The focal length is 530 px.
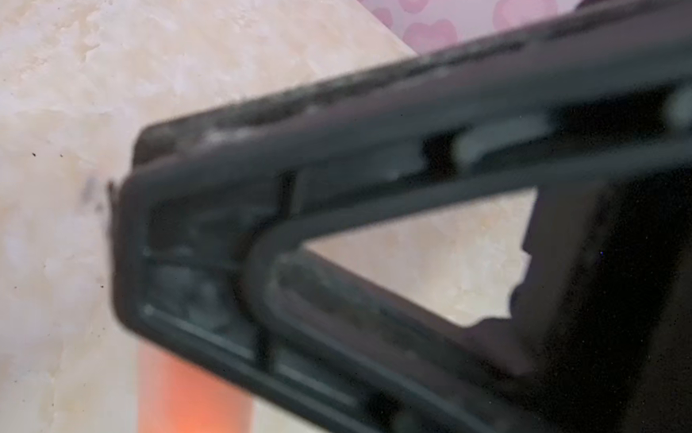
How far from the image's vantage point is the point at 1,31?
13.14 inches

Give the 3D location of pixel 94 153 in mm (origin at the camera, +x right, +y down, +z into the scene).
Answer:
(-166, -40, 325)

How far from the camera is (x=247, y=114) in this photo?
60mm

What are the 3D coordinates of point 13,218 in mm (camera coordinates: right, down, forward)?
(-188, 1, 267)

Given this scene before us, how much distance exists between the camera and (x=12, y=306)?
0.790ft

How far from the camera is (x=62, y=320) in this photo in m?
0.254

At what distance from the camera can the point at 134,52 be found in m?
0.403

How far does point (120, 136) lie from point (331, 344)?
0.335m

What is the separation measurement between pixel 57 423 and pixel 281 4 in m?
0.460

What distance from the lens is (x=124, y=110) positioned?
363 mm

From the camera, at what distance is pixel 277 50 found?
0.518 m

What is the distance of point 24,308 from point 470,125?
0.267 metres

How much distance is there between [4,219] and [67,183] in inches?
1.87

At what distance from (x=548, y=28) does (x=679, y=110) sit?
18 mm

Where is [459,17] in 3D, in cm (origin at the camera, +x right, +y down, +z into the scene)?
(12.0, -21.8, 70.0)

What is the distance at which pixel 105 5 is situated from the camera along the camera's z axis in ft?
1.359

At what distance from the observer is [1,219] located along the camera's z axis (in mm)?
262
